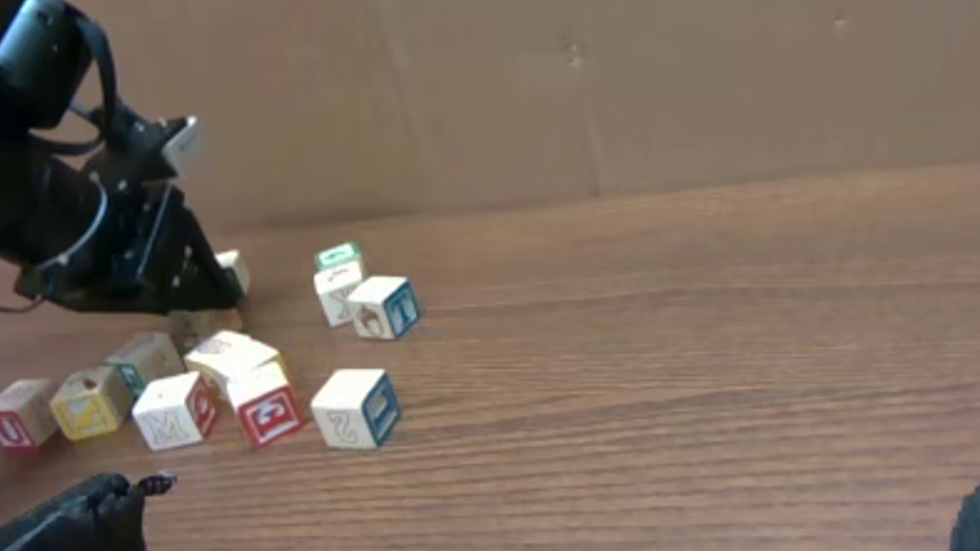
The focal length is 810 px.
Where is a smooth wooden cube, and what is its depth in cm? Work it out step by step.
Location: (91, 402)
Edge pixels: (52, 413), (127, 394)
Size in the image = √((127 − 52)² + (413 − 394)²) = 77 px
Real size ≈ 4.4 cm
Distance from the camera = focal length × real size / size in the image = 810 × 4.4 / 77 = 46.3 cm
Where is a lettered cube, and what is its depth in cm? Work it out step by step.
Location: (18, 422)
Edge pixels: (14, 386), (22, 453)
Size in the image = √((22 − 14)² + (453 − 386)²) = 67 px
Real size ≈ 4.1 cm
Distance from the camera = focal length × real size / size in the image = 810 × 4.1 / 67 = 49.6 cm
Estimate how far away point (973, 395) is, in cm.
36.4
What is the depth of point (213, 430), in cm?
46.5
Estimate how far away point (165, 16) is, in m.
0.689
